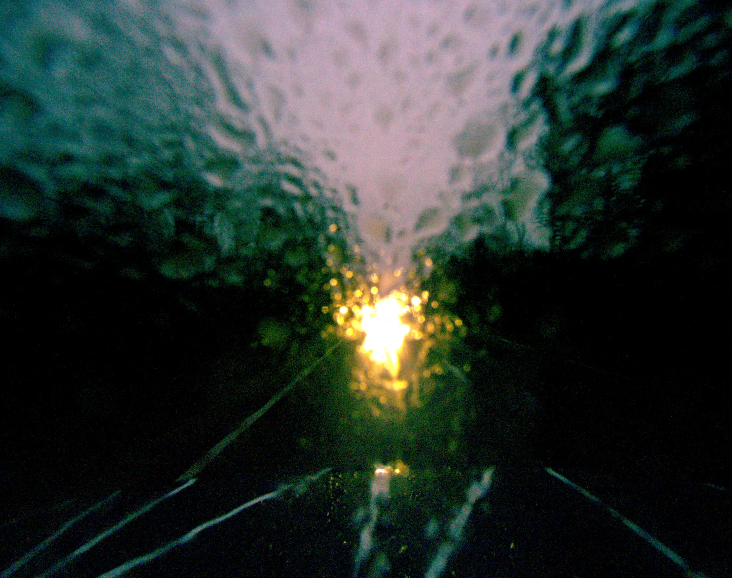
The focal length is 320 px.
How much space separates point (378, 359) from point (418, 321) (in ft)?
55.0

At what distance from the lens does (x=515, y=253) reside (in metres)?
39.9

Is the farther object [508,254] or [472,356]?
[508,254]

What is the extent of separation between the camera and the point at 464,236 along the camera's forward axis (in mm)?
51604

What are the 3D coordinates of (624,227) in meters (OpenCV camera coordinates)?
(13.88, -3.31, 16.61)

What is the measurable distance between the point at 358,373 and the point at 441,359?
257 centimetres

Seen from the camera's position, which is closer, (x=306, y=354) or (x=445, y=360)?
(x=445, y=360)

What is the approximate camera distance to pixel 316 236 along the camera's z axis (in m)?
40.9

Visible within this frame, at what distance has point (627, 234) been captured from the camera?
16.7 meters

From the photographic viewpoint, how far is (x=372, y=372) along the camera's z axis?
24.5 feet

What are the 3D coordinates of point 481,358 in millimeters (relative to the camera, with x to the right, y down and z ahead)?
(3350, 1992, 8990)

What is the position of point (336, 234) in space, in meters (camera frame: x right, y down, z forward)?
(-4.69, -8.60, 51.50)

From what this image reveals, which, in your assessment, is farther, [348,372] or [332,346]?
[332,346]

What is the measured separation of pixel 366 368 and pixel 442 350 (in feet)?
11.2

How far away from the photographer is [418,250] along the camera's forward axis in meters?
77.9

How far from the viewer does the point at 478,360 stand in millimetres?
8656

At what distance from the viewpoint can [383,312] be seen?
30.0 m

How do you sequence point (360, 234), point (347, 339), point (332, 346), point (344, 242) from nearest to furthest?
point (332, 346) → point (347, 339) → point (344, 242) → point (360, 234)

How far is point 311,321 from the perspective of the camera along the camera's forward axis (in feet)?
104

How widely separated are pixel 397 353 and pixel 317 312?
1110 inches

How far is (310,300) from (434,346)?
28.1m

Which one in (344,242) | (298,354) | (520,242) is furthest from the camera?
(344,242)

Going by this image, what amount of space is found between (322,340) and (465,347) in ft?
23.0
